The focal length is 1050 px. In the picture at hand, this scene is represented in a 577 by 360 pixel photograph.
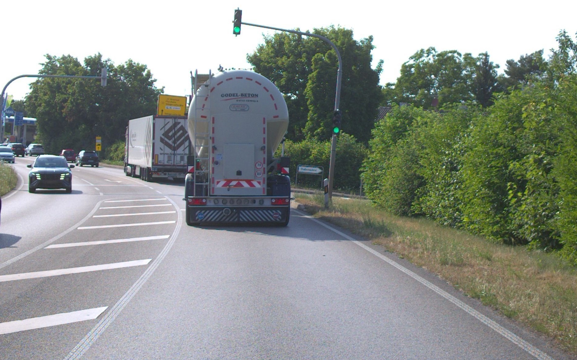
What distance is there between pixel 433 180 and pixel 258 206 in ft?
25.0

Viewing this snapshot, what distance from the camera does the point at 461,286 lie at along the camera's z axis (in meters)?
13.3

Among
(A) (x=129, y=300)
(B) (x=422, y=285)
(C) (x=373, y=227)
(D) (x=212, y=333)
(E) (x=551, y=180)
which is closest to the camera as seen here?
(D) (x=212, y=333)

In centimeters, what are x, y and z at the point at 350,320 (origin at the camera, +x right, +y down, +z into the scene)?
(61, 138, 1033)

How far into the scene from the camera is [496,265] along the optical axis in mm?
15886

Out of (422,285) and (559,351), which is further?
(422,285)

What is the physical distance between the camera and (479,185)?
73.9ft

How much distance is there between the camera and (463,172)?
83.9ft

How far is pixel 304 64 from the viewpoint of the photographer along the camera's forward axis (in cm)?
7004

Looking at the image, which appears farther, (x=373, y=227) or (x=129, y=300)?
(x=373, y=227)

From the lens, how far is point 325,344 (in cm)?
897

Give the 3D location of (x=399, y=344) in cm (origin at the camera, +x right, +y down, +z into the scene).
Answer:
(96, 141, 910)

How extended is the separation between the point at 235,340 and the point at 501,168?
13.9m

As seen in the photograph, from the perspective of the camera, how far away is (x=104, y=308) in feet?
36.3

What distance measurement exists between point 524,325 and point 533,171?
9.96 meters

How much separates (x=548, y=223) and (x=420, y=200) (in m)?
12.1

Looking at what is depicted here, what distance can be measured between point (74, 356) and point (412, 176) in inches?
923

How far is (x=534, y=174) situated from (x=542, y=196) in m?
1.36

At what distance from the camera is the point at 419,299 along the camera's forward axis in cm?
1202

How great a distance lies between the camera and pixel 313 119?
68.3 metres

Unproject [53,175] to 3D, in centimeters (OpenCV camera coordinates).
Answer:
(-1053, -22, 4704)

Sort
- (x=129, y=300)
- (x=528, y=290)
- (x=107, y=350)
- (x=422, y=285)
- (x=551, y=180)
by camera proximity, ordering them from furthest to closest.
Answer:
(x=551, y=180) > (x=422, y=285) > (x=528, y=290) > (x=129, y=300) > (x=107, y=350)

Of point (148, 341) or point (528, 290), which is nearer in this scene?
point (148, 341)
